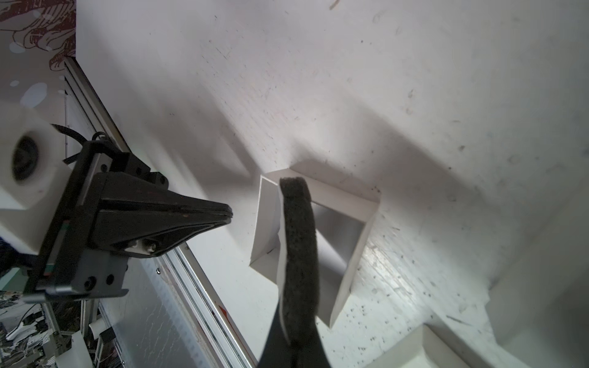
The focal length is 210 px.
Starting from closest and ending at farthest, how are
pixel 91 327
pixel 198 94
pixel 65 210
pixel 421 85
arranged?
pixel 421 85, pixel 65 210, pixel 198 94, pixel 91 327

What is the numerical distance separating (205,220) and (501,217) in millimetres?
175

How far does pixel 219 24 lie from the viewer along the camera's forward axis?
0.583 feet

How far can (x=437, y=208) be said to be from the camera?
11.5 centimetres

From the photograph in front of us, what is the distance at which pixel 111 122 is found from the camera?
1.198ft

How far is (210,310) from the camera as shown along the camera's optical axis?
0.884 feet

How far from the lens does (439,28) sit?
10.1 cm

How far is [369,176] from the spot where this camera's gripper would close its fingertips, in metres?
0.08

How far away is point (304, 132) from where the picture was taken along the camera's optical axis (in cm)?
15.0

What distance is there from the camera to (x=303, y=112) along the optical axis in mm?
148

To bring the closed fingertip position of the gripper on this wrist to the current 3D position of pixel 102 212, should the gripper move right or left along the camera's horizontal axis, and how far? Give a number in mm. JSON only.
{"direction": "left", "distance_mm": 122}

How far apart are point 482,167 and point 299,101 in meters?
0.11

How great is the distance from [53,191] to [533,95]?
0.26 m

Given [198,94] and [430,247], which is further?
[198,94]

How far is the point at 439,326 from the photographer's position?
12.5 centimetres

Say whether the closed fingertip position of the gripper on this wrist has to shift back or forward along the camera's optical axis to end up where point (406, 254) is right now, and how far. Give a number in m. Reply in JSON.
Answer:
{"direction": "forward", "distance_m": 0.033}

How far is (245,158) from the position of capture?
0.615 ft

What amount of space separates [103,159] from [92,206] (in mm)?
43

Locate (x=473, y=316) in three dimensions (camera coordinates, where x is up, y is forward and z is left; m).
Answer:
(-0.070, 0.114, -0.100)

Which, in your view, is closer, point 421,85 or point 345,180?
point 421,85

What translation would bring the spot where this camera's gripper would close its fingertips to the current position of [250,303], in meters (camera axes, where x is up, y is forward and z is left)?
(-0.070, 0.125, 0.045)

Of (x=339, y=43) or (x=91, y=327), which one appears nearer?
(x=339, y=43)

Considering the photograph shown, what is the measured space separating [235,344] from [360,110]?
27.7cm

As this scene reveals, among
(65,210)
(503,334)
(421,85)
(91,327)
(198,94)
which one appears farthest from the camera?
(91,327)

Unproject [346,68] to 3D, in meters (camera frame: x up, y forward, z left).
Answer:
(0.065, 0.127, -0.033)

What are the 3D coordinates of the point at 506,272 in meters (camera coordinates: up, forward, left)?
(-0.042, 0.103, -0.107)

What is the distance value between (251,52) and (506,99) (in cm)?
15.9
